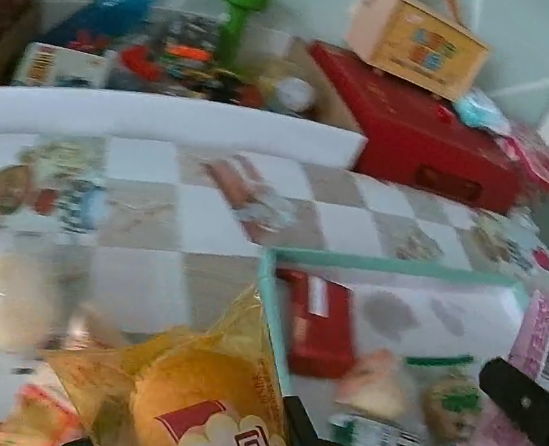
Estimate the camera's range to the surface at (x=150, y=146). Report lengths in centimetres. 35.4 centimeters
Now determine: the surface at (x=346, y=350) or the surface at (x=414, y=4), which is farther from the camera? the surface at (x=414, y=4)
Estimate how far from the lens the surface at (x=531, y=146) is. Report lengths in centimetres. 68.0 centimeters
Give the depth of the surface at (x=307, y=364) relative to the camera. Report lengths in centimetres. 24.4 centimeters
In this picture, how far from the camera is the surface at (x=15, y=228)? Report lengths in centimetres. 24.9 centimeters
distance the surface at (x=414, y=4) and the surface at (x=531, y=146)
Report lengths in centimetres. 35.5 centimeters
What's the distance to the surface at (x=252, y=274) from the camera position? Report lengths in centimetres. 30.0 centimeters
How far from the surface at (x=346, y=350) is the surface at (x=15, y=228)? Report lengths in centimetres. 24.0 centimeters
